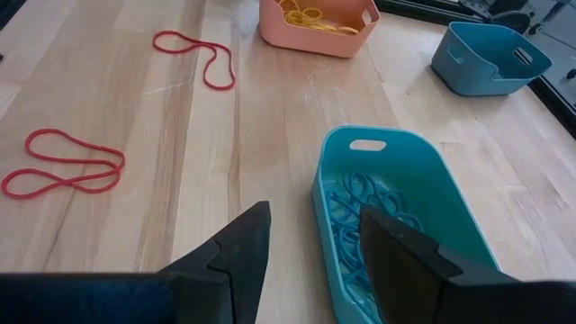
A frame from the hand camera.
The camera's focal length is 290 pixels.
To centre the teal basket at (x=407, y=167) in the frame, would a left or right pan of the camera help?
right

Between saying the teal basket at (x=407, y=167) is on the photo's right and saying it is on the photo's left, which is the mistake, the second or the first?
the second

